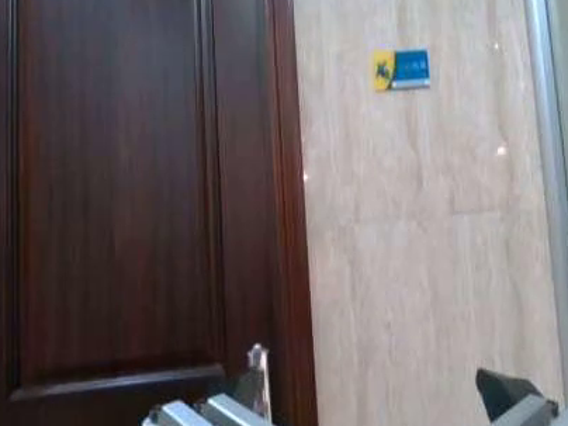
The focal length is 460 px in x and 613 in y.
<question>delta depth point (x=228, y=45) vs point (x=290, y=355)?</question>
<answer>about 0.205 m</answer>
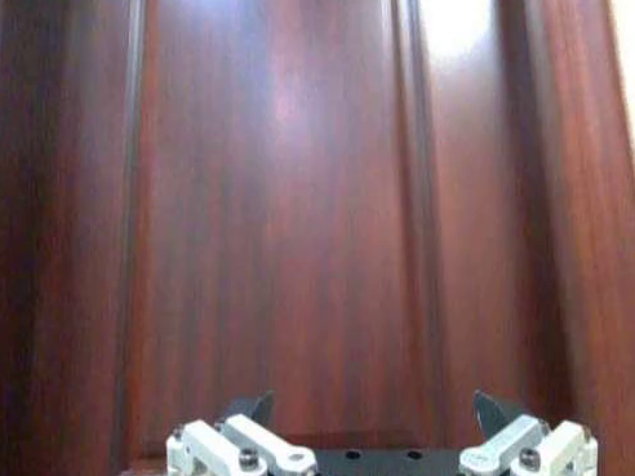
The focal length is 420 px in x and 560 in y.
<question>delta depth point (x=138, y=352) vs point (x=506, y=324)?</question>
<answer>about 0.068 m</answer>
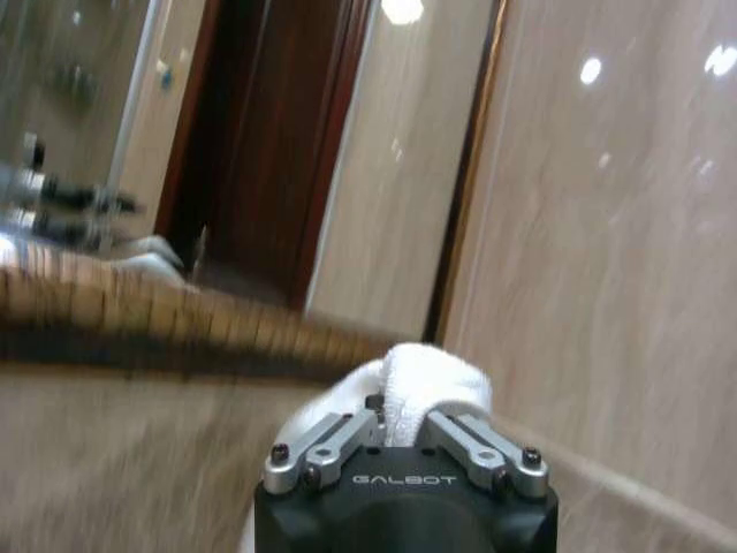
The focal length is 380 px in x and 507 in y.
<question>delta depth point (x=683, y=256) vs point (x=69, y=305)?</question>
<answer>about 0.303 m</answer>
